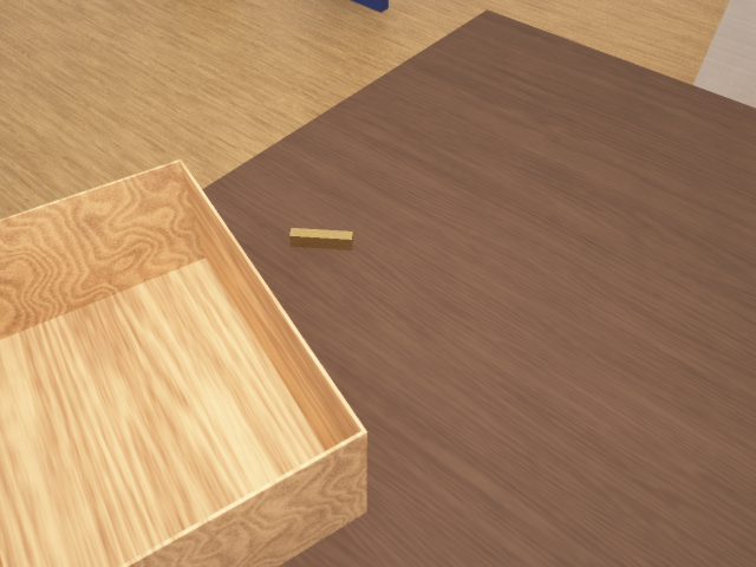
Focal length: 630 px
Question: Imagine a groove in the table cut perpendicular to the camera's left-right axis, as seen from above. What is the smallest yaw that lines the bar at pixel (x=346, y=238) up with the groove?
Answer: 87 degrees.

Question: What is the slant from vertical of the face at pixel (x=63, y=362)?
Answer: 90 degrees.

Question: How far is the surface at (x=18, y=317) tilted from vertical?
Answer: 0 degrees.

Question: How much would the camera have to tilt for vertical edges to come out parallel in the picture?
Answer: 49 degrees.

